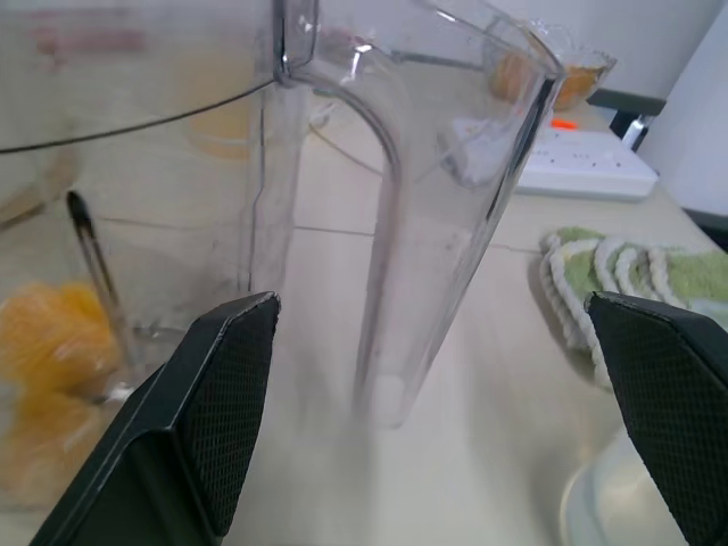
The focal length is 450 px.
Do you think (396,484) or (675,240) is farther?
(675,240)

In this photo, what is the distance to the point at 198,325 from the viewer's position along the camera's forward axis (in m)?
0.078

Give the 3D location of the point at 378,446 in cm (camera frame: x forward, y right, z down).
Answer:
(19.0, 0.8, 7.4)

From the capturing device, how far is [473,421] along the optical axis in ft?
0.682

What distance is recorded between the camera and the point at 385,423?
19.8cm

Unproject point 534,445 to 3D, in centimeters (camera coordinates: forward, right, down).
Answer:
(20.4, 8.1, 7.9)

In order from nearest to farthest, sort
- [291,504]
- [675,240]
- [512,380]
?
[291,504], [512,380], [675,240]

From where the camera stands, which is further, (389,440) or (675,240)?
(675,240)

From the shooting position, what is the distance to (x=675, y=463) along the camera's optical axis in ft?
0.230

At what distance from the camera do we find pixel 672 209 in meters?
0.407

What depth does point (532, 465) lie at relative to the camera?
0.197 metres

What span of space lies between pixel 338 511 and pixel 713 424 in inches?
5.46

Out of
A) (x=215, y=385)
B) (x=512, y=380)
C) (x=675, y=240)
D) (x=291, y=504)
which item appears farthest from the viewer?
(x=675, y=240)

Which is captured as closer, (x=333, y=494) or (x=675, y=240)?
(x=333, y=494)

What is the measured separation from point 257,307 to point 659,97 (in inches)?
35.29

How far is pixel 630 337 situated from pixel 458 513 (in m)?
0.126

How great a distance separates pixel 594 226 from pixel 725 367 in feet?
1.061

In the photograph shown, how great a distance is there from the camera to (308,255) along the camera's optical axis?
0.851 feet

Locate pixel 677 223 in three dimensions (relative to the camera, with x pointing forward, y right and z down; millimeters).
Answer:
(388, 280, -44)

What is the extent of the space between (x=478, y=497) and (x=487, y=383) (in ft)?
0.190

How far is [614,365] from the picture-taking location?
0.290 ft

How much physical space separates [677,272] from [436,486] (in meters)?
0.239

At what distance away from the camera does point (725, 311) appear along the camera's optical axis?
0.280 meters
